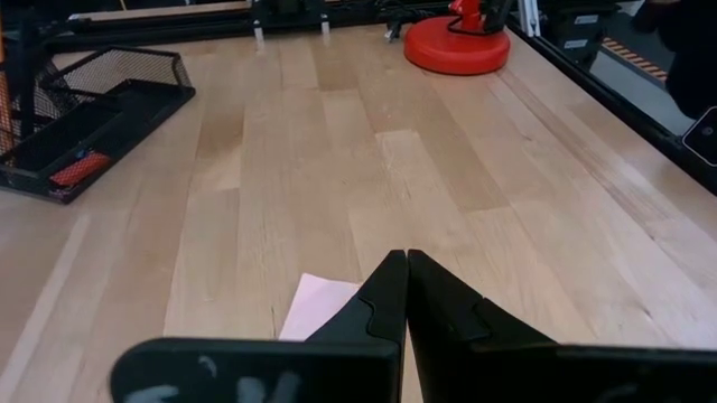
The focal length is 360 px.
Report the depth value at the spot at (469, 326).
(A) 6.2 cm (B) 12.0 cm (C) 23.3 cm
(A)
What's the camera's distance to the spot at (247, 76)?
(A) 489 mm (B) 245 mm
(A)
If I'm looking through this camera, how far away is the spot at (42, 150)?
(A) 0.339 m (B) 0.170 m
(A)
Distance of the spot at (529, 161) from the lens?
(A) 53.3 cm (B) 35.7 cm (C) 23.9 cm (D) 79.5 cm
(B)
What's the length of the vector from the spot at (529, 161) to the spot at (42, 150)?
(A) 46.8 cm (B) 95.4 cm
(A)
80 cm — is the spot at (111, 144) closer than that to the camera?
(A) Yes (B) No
(A)
